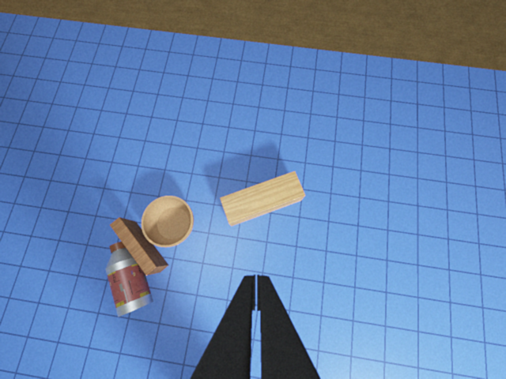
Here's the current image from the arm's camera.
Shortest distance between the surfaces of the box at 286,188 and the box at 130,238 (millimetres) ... 142
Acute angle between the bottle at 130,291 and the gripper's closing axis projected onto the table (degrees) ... 67
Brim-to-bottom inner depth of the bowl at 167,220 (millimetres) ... 36
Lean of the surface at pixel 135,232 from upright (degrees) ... 1
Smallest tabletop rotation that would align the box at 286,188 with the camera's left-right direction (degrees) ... 20
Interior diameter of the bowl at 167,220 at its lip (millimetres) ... 90
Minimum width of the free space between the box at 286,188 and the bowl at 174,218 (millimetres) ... 59
